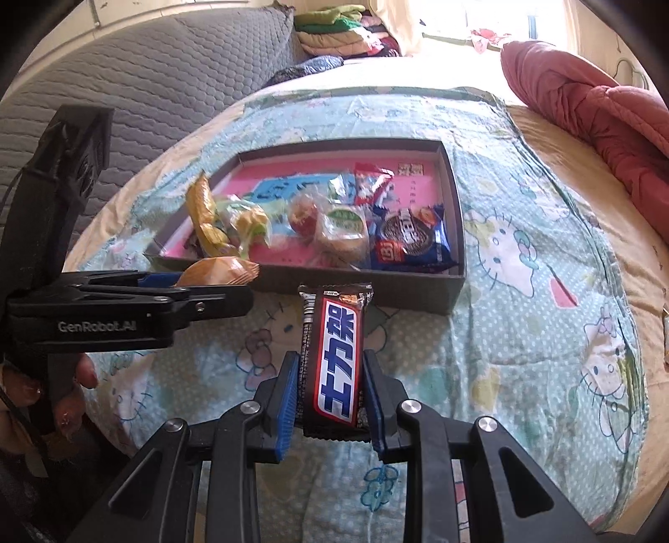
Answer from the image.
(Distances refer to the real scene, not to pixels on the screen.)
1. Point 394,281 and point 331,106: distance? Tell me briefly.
53.3 centimeters or so.
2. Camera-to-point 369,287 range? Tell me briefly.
14.0 centimeters or so.
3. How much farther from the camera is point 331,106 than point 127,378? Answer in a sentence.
It's 31.2 centimeters deeper.
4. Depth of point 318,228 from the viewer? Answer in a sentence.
Point 318,228 sits about 16.3 centimeters away.
